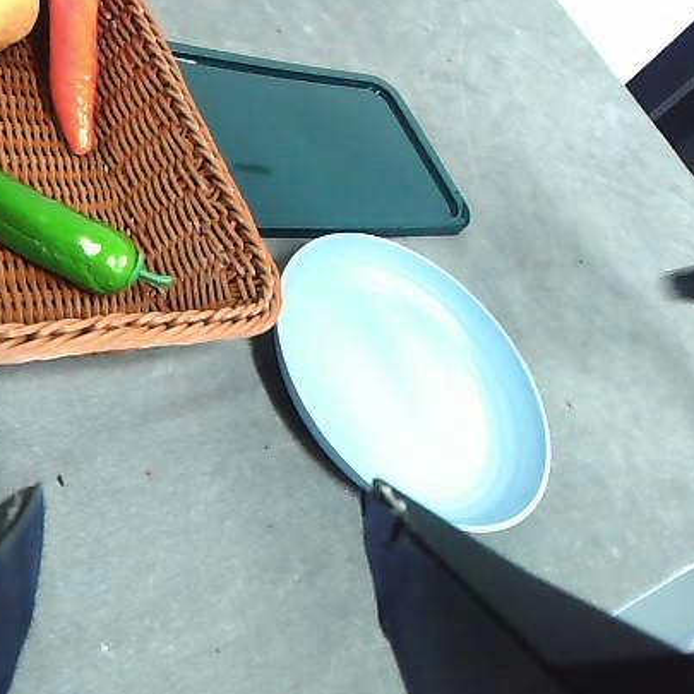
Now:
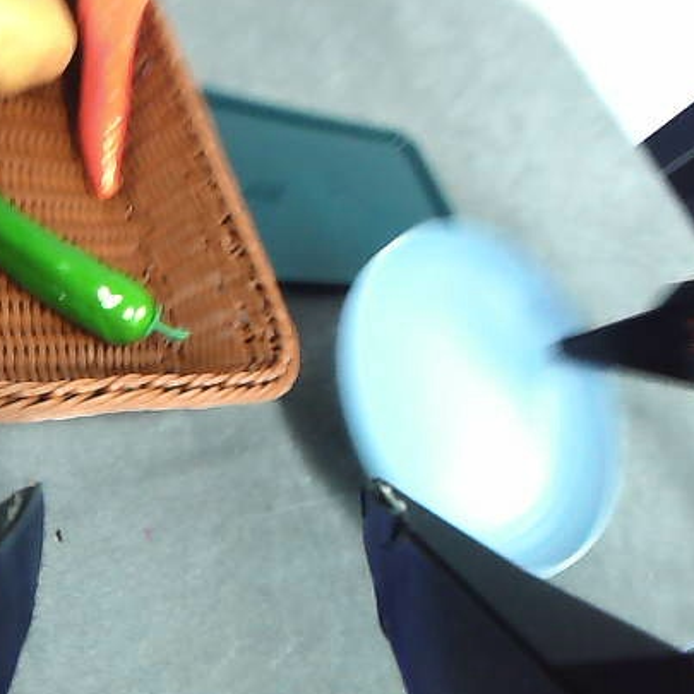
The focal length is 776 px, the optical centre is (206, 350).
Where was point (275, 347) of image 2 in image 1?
[258, 283]
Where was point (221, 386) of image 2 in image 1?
[207, 321]
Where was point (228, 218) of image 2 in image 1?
[204, 164]
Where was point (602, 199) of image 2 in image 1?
[586, 134]
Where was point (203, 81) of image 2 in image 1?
[173, 38]
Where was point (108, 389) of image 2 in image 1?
[94, 328]
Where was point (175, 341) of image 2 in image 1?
[160, 288]
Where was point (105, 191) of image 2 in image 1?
[80, 146]
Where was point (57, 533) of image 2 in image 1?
[58, 478]
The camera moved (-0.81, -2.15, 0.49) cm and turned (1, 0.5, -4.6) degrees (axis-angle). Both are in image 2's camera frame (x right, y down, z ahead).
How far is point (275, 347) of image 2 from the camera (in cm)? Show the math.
Same point in image 1: (258, 283)
Lens distortion: small
Corrected for the turn = (258, 283) rotated by (-1, -0.5, 4.6) degrees = (256, 301)
Disparity in y = 301 − 347 = -46 px
Pixels from centre = 301 − 350 = -49 px
Depth = (focal length × move down − pixels from centre × move ahead) ÷ disparity = (776 × (-2.15) − (-49) × 0.49) ÷ (-46) = (-1668.4 − (-24.01)) ÷ (-46) = -1644.39 ÷ (-46) = 35.7 cm
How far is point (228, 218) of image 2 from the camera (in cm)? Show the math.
Same point in image 1: (204, 164)
Lens distortion: small
Corrected for the turn = (204, 164) rotated by (-1, -0.5, 4.6) degrees = (212, 178)
Disparity in y = 178 − 218 = -40 px
Pixels from centre = 178 − 350 = -172 px
Depth = (focal length × move down − pixels from centre × move ahead) ÷ disparity = (776 × (-2.15) − (-172) × 0.49) ÷ (-40) = (-1668.4 − (-84.28)) ÷ (-40) = -1584.12 ÷ (-40) = 39.6 cm
